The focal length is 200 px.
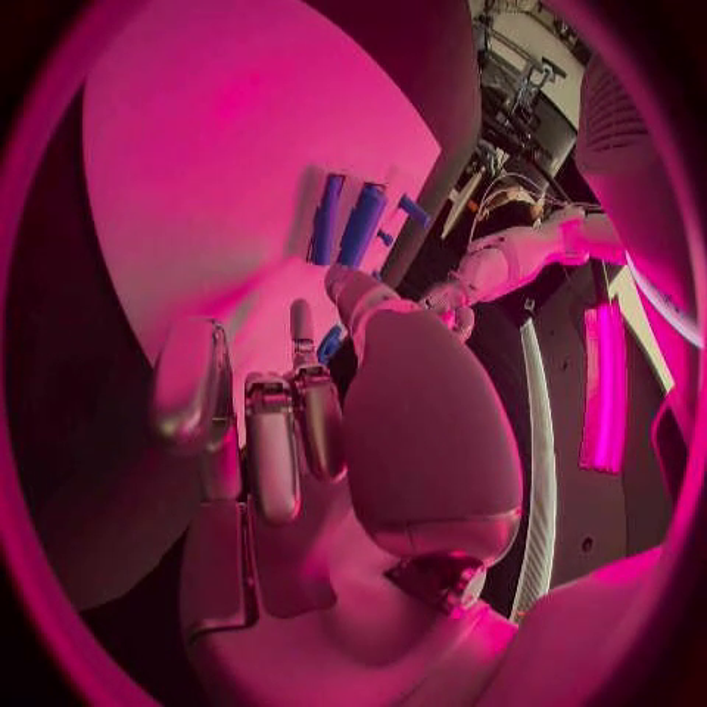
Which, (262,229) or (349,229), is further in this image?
(349,229)

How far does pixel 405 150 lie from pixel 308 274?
0.155 metres

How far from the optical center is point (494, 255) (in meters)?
0.341

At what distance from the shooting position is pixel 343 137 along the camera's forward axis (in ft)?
0.336

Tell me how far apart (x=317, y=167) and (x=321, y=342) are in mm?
254

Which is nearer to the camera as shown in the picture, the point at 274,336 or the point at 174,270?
the point at 174,270

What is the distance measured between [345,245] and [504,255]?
41.4 cm

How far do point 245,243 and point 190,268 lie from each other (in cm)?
3.4

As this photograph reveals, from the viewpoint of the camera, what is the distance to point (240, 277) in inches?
4.35

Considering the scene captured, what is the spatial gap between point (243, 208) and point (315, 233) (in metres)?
0.054

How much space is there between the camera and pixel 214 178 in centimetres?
6.1

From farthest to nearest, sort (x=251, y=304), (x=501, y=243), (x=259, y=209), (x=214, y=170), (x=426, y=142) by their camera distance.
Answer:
(x=501, y=243) → (x=426, y=142) → (x=251, y=304) → (x=259, y=209) → (x=214, y=170)

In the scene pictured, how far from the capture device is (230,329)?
0.419ft

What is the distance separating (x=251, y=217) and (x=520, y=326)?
134.42 inches

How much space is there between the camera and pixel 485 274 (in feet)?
1.113

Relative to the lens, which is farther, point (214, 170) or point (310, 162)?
point (310, 162)

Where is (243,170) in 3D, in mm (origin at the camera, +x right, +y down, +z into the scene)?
(-49, -69, 70)

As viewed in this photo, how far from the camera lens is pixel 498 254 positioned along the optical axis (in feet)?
1.123

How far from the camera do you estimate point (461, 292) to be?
1.234ft

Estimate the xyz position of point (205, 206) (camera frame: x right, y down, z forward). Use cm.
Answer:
(-6.4, -5.2, 6.5)

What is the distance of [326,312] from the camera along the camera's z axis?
0.282 meters

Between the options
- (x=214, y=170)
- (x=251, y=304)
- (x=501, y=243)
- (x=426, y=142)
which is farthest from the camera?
(x=501, y=243)

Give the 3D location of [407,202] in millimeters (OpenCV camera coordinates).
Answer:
(76, -158, 223)
